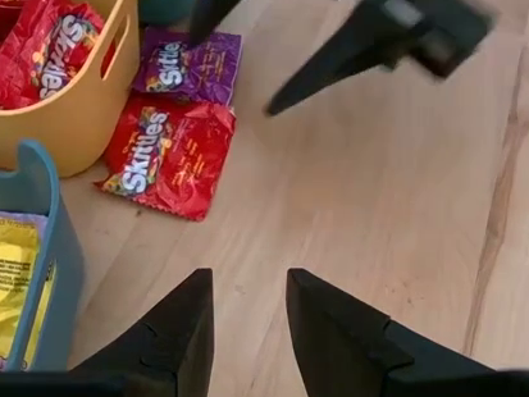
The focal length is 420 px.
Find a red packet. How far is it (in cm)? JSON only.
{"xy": [165, 154], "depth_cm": 25.1}
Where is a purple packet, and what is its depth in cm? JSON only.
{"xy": [191, 74], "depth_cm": 27.5}
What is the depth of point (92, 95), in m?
0.21
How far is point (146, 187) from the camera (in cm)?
24.5
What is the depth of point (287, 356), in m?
0.21
